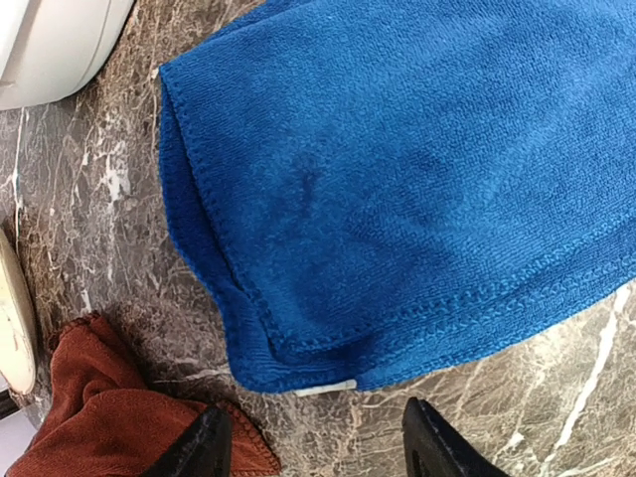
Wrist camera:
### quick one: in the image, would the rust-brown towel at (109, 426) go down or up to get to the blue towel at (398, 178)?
up

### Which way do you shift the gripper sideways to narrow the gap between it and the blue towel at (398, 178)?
right

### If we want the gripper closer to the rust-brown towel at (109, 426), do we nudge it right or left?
left

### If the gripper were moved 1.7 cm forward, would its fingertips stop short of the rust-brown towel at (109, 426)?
yes

